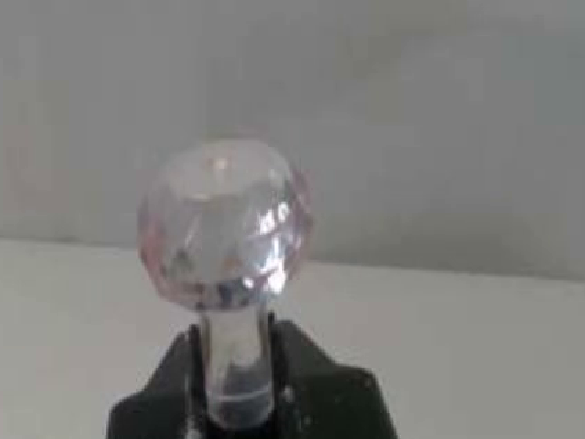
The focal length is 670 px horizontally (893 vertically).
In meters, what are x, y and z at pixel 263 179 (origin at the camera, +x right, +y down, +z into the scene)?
(-0.005, -0.005, 0.105)

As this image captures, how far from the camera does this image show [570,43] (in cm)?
36.0

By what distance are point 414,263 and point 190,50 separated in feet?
0.534

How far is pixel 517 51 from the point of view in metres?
0.365

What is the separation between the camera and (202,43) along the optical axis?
1.281ft

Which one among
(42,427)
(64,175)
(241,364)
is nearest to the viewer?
(241,364)

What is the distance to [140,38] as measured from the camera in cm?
39.5

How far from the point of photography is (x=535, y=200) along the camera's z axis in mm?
388

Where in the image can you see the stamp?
[230, 324]

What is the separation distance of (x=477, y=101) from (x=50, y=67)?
0.829ft

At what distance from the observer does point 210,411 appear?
114 millimetres

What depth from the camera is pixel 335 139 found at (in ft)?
1.297

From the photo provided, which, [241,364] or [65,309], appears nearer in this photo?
[241,364]

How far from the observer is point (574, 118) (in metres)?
0.371

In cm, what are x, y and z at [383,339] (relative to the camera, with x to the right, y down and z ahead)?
(4.7, 4.8, 36.2)

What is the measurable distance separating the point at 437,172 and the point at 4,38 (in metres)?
0.271

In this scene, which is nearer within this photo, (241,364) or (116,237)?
(241,364)

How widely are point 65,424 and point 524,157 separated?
26.2 centimetres
